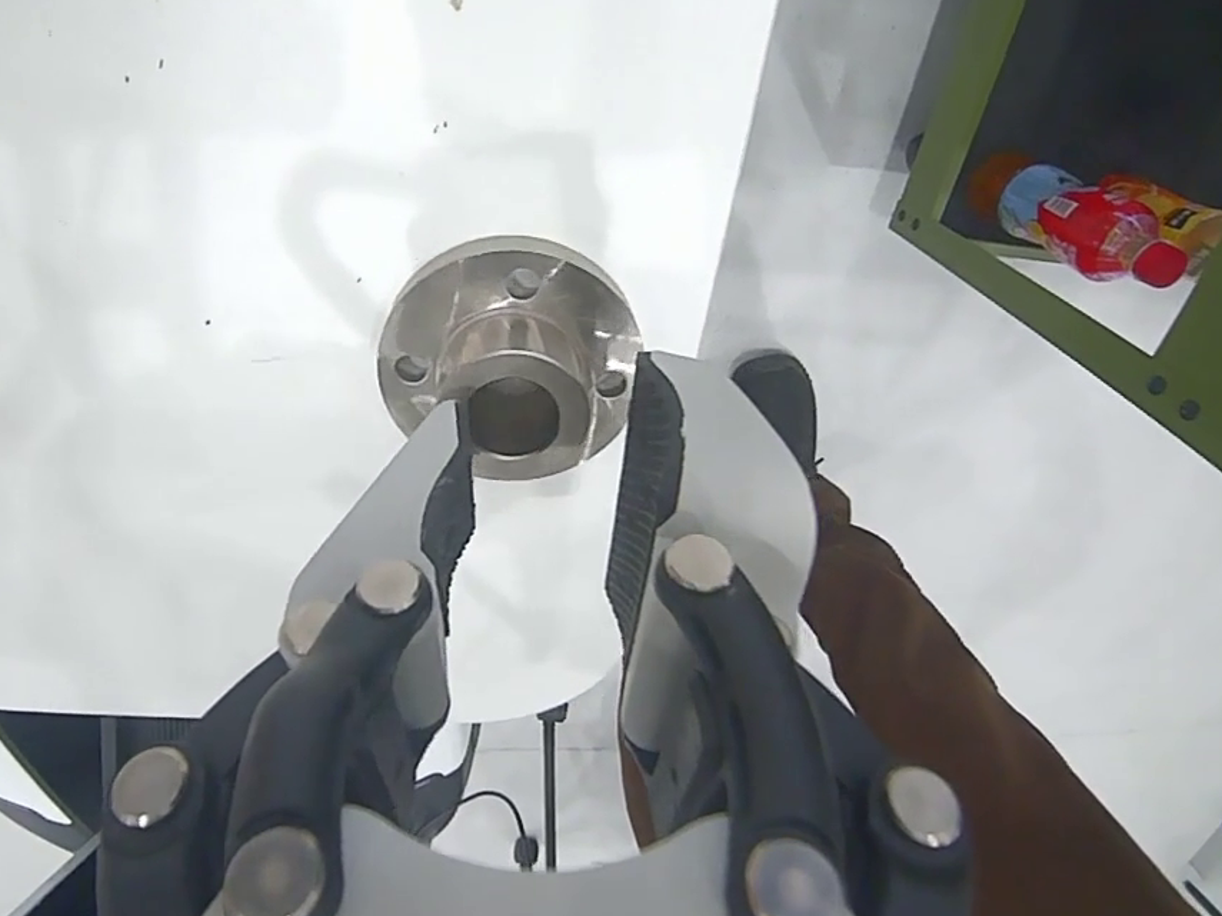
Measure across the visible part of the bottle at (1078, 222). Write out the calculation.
Physical span ≈ 6.0 cm
Edges: (1064, 260), (1093, 187)
Apparent span = √((1093 − 1064)² + (260 − 187)²) = 79 px
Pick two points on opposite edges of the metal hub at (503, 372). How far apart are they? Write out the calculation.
Physical span ≈ 4.7 cm
Edges: (483, 476), (531, 239)
Apparent span = √((531 − 483)² + (476 − 239)²) = 242 px
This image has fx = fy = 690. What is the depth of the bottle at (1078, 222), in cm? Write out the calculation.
Depth = focal length × physical span ÷ apparent span = 690 × 6.0 ÷ 79 = 52.4 cm
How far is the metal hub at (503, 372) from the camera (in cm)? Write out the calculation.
Depth = focal length × physical span ÷ apparent span = 690 × 4.7 ÷ 242 = 13.4 cm
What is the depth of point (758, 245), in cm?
73.3
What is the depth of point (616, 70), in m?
0.120
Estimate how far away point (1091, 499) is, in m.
0.945
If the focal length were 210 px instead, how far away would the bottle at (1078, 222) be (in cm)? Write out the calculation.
Depth = focal length × physical span ÷ apparent span = 210 × 6.0 ÷ 79 = 15.9 cm
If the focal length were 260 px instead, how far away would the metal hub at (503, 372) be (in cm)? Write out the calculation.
Depth = focal length × physical span ÷ apparent span = 260 × 4.7 ÷ 242 = 5.0 cm
